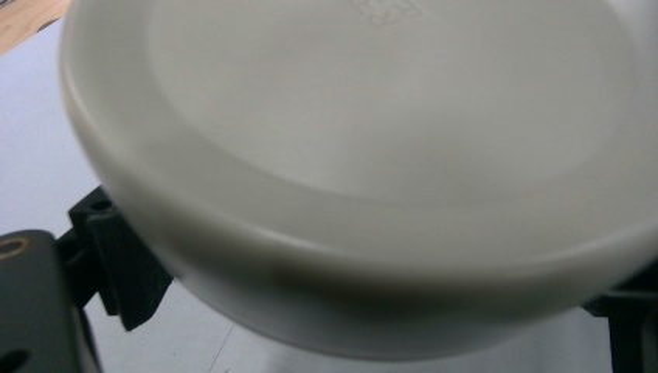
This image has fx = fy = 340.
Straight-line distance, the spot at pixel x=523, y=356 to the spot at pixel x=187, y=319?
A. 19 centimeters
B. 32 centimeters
A
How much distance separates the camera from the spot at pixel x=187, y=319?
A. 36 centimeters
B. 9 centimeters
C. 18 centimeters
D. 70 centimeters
C
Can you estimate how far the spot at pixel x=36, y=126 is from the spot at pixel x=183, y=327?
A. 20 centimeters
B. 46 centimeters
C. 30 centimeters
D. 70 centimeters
A
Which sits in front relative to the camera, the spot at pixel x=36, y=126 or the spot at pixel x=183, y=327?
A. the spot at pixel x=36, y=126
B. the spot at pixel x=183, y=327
B
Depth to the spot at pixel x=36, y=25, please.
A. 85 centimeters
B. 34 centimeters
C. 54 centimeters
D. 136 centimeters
B
